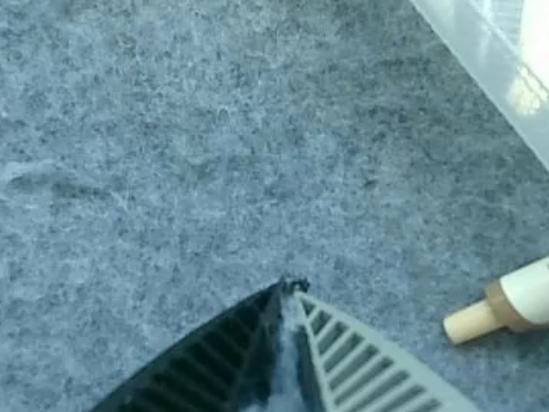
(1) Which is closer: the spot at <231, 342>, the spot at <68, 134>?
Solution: The spot at <231, 342> is the nearer one.
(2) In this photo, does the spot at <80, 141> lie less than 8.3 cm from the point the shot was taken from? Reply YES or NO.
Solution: NO
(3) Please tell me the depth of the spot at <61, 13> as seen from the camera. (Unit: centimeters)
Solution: Looks like 16.4 cm.
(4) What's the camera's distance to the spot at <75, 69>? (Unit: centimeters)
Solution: I'd estimate 16.0 cm.
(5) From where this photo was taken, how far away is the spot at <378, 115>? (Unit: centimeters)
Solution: 14.5 cm, roughly.
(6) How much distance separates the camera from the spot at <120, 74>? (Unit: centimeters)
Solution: It's 15.8 cm away.
